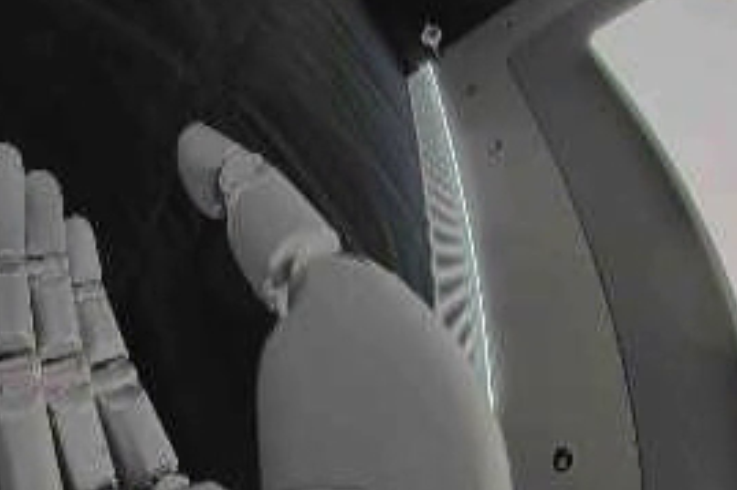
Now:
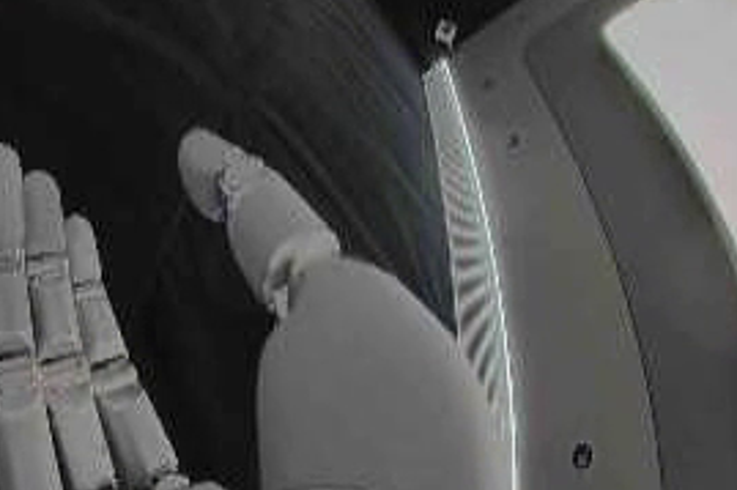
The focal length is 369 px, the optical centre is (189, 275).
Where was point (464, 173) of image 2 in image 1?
[447, 174]
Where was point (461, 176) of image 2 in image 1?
[444, 177]
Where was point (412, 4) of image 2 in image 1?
[398, 6]
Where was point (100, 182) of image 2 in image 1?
[84, 175]
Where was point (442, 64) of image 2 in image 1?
[426, 66]
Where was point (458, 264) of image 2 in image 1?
[440, 263]
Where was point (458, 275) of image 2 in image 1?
[439, 275]
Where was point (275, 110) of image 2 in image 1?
[257, 106]
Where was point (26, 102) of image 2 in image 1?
[3, 91]
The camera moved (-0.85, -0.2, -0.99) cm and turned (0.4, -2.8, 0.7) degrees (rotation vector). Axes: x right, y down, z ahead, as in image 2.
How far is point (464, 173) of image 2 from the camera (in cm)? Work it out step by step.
In image 1: (447, 174)
Lens distortion: too large to triangulate
Depth by eye ≈ 192.4 cm
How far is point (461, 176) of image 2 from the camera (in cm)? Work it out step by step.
In image 1: (444, 177)
Lens distortion: too large to triangulate
Depth by eye ≈ 192.7 cm
